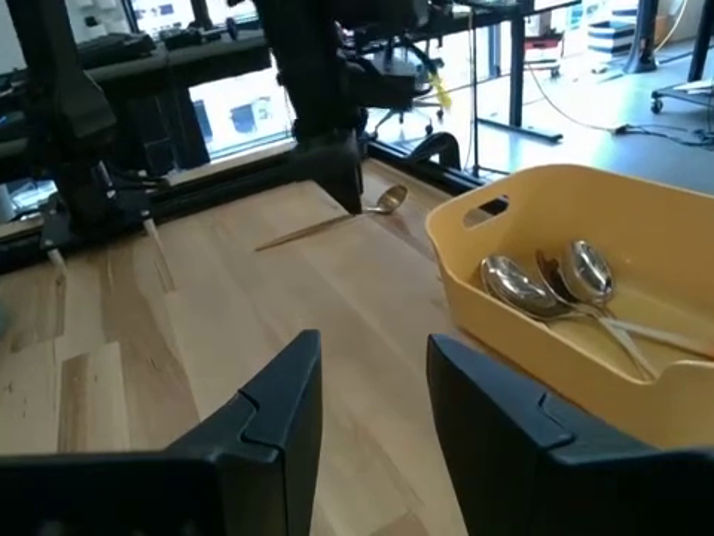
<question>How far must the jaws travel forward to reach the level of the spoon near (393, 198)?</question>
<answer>42.5 centimeters</answer>
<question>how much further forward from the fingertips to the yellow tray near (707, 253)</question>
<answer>18.5 centimeters</answer>
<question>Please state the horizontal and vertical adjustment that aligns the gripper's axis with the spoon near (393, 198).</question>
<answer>right 4.7 centimeters; down 5.8 centimeters</answer>
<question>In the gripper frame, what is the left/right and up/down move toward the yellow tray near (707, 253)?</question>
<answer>right 21.7 centimeters; down 4.0 centimeters</answer>
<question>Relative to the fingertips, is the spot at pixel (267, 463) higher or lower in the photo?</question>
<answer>lower</answer>
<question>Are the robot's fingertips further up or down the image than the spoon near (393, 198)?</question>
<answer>down</answer>
